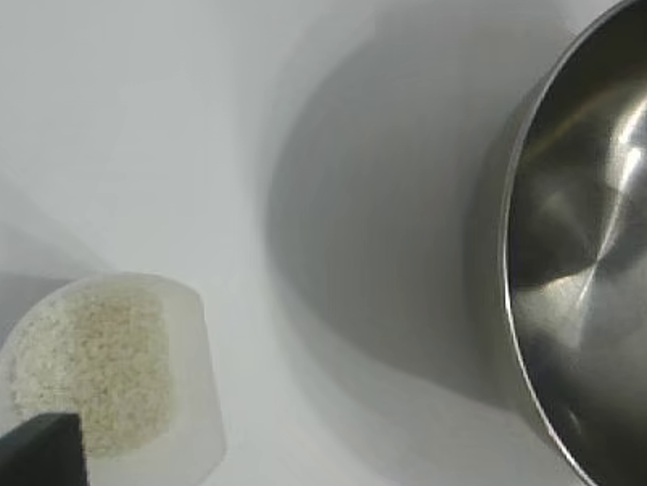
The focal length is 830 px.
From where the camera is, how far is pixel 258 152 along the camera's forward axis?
34.8cm

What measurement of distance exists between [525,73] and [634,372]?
14.8 centimetres

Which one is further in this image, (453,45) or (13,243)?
(453,45)

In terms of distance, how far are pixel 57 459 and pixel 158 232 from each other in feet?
0.734

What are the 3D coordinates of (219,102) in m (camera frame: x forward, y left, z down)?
(0.344, 0.042, -0.057)

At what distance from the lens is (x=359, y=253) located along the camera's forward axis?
0.360m

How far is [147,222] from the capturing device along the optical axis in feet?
1.090

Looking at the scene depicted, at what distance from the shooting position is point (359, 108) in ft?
1.194

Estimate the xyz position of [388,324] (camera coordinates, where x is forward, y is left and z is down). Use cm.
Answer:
(36.3, -2.9, 3.6)

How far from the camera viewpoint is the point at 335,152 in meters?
0.359

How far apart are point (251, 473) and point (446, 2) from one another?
22.5 centimetres

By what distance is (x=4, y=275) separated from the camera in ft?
1.032

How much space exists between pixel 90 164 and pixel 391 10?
14.6 centimetres

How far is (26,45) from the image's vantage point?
323 mm

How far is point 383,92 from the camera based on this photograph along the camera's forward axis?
0.368 m

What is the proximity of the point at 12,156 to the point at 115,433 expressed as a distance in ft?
0.356

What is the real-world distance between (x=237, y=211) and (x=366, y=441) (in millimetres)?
113

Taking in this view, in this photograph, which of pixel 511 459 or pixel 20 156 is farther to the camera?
pixel 511 459

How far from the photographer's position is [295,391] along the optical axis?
0.349 meters

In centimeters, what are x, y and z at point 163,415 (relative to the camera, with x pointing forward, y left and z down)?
(31.4, 5.9, 6.5)
